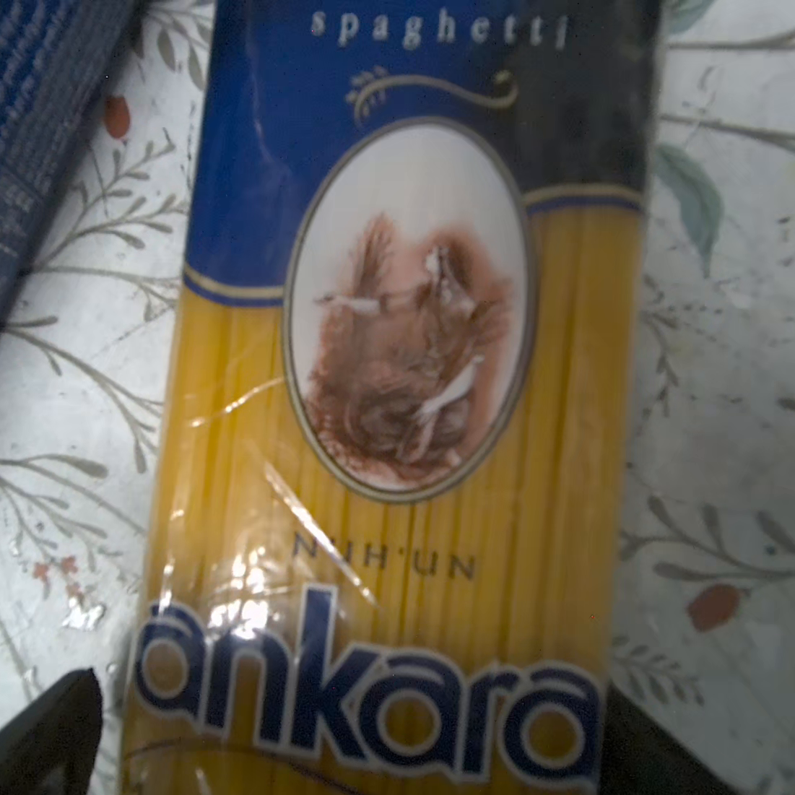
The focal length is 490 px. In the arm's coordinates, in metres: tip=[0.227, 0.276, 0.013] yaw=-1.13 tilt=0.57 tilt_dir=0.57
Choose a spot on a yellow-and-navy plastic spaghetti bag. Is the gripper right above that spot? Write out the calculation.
Yellow-and-navy plastic spaghetti bag: at (370, 669)
Where the gripper would land: (327, 699)
Gap right in the picture ≈ 0.008 m
Gap up in the picture ≈ 0.013 m
Picture right, in the arm's axes = (cos(yaw), sin(yaw)) = (cos(-1.13), sin(-1.13)) = (0.427, -0.904)
Picture up, in the arm's axes = (-sin(yaw), cos(yaw)) = (0.904, 0.427)
Move = gap right · picture right + gap up · picture up = 0.008 · (0.427, -0.904) + 0.013 · (0.904, 0.427) = (0.015, -0.002) m
New position = tip + move = (0.227, 0.276) + (0.015, -0.002) = (0.242, 0.274) m
Length of the move = √(0.015² + (-0.002)²) = 0.015 m
Lined up (within 0.02 m)? 0.015 < 0.02, so yes
